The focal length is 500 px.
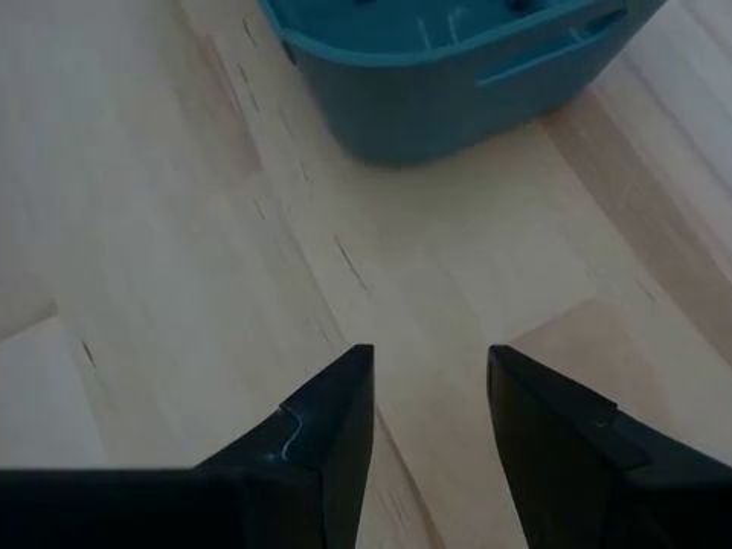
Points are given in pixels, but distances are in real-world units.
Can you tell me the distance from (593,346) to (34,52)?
0.264 m

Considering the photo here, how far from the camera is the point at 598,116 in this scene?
0.202m

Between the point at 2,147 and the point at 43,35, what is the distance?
0.184 ft

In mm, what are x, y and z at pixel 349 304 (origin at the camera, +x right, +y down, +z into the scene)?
(-6, 11, 184)

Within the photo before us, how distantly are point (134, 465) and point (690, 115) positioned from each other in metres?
0.253

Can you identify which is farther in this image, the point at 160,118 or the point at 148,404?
the point at 160,118

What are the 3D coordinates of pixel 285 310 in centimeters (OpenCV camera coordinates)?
(-2.9, 1.3, 18.5)

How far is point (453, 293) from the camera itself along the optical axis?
0.603ft

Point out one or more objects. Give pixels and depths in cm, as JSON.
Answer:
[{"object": "teal tray", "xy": [453, 63], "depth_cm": 12.5}]

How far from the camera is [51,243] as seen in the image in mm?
197

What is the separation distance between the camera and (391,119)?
0.154 meters

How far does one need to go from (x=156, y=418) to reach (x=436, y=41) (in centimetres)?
18.6

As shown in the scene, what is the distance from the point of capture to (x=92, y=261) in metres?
0.194

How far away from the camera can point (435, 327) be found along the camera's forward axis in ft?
0.593

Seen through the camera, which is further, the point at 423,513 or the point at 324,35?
the point at 324,35

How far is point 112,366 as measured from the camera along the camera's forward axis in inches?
7.16

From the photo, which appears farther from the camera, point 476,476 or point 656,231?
point 656,231

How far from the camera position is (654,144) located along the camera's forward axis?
0.648 feet
